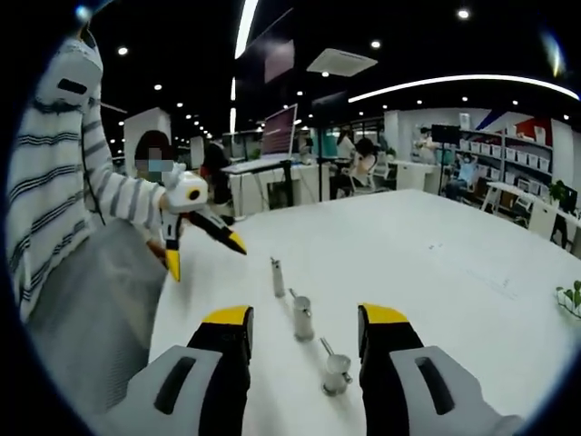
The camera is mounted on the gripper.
Operator: Range to the point at column 436, row 344 (centimeters)?
Robot: 16.0 centimeters
Operator: In three-dimensional space, how far apart are the point at column 391, row 257 and the point at column 436, row 344 (centimeters)?
Robot: 22.5 centimeters
Operator: Nearer to camera: the point at column 402, row 312, or the point at column 276, row 167?
Robot: The point at column 402, row 312
Operator: what depth is the point at column 346, row 219 at
Give it in centimeters.
Robot: 59.1 centimeters
